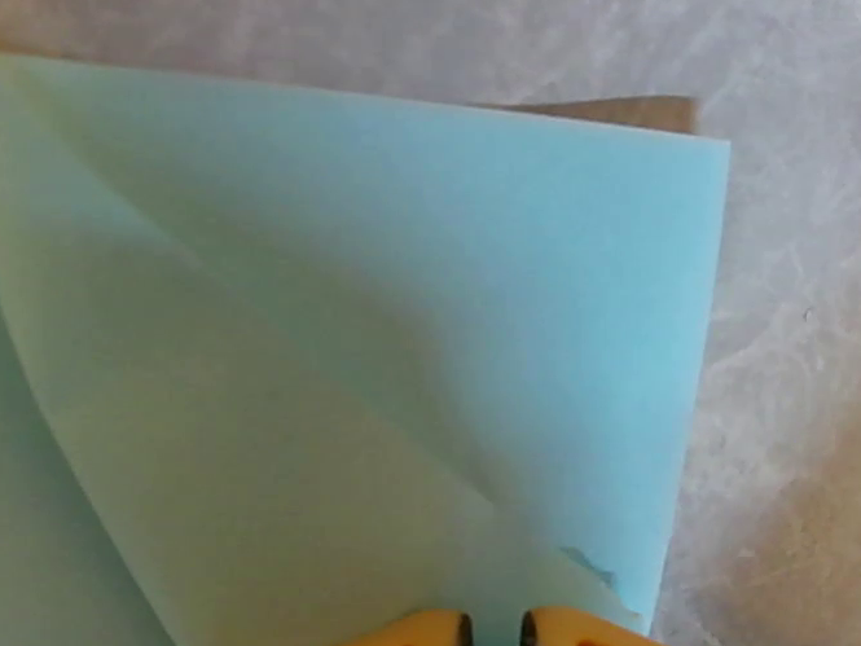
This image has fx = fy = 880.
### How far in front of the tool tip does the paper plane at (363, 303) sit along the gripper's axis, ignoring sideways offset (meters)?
0.007 meters

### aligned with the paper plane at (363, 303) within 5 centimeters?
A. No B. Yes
B

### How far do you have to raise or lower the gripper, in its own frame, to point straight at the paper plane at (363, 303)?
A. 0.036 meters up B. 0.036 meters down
A

